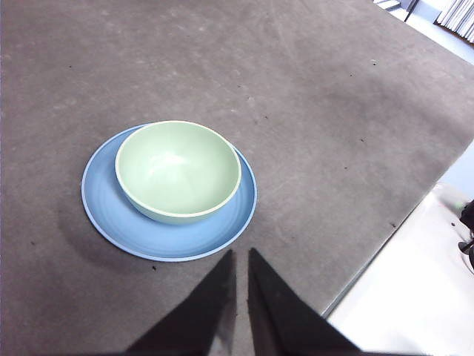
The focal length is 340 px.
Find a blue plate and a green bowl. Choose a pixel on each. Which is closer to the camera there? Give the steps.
Blue plate: pixel (149, 239), depth: about 36.9 cm
Green bowl: pixel (178, 172), depth: about 43.2 cm
Compare the depths: 36.9 < 43.2
Answer: blue plate
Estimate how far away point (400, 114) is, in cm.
63.2
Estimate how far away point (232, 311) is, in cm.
10.6
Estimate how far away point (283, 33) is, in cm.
72.8
